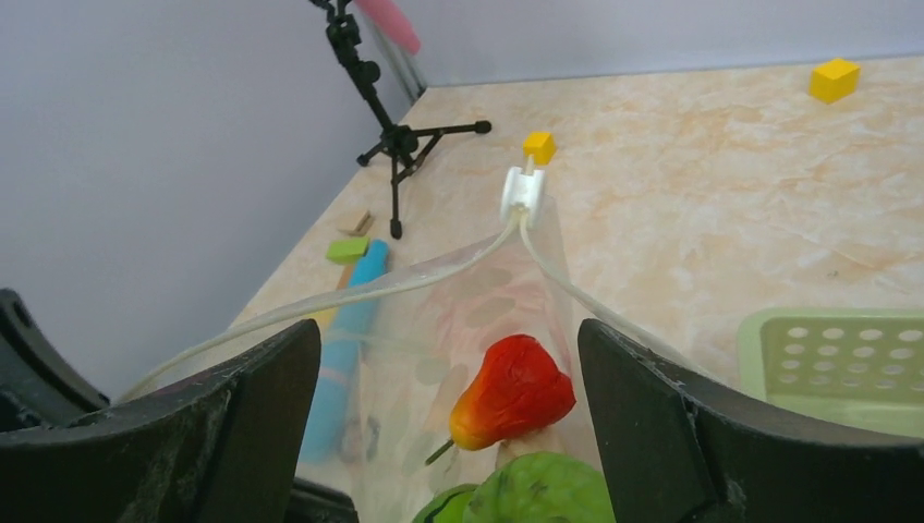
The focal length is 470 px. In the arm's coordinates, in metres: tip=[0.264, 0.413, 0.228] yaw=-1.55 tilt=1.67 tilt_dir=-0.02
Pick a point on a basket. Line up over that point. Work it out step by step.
Basket: at (829, 360)
Where the gripper would land: below the image
Gap right in the image ≈ 0.154 m
Gap up in the image ≈ 0.054 m
Image right, in the arm's axes = (cos(yaw), sin(yaw)) = (cos(-1.55), sin(-1.55)) = (0.021, -1.000)
Image up, in the arm's axes = (-sin(yaw), cos(yaw)) = (1.000, 0.021)
Move = gap right × image right + gap up × image up = 0.154 × (0.021, -1.000) + 0.054 × (1.000, 0.021) = (0.057, -0.153) m
Target = tip + move = (0.264, 0.413) + (0.057, -0.153) = (0.321, 0.260) m
Length of the move = √(0.057² + (-0.153)²) = 0.163 m
Lined up already (within 0.02 m)? 0.163 ≥ 0.02, so no
